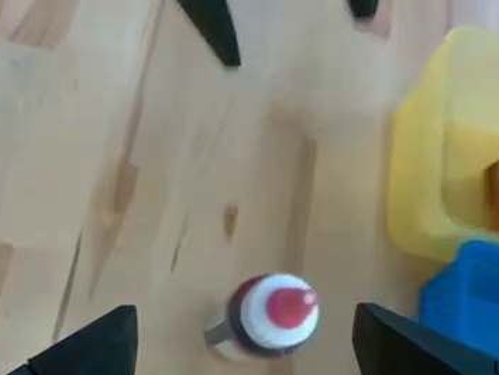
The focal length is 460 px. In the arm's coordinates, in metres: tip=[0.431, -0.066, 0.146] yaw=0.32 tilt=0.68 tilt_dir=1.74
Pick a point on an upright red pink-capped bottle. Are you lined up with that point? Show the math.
Upright red pink-capped bottle: at (268, 316)
Where the gripper would land if lowered vertically: (201, 370)
Offset right in the image ≈ 0.016 m
Offset up in the image ≈ 0.013 m
Image right, in the arm's axes = (cos(yaw), sin(yaw)) = (cos(0.32), sin(0.32)) = (0.949, 0.315)
Image up, in the arm's axes = (-sin(yaw), cos(yaw)) = (-0.315, 0.949)
Move = offset right × image right + offset up × image up = 0.016 × (0.949, 0.315) + 0.013 × (-0.315, 0.949) = (0.011, 0.017) m
Target = tip + move = (0.431, -0.066) + (0.011, 0.017) = (0.442, -0.049) m
Length of the move = √(0.011² + 0.017²) = 0.02025 m
Lined up (within 0.02 m)? 0.02025 ≥ 0.02, so no
